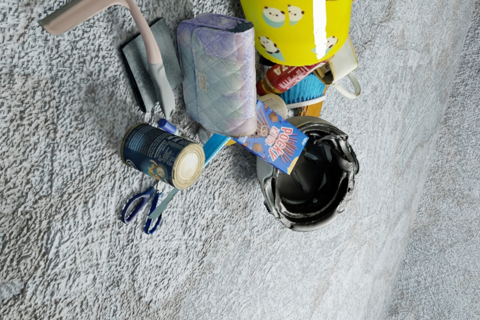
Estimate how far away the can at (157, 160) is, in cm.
79.4
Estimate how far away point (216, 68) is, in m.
0.800
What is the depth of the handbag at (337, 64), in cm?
117.1
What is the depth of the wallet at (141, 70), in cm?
79.0
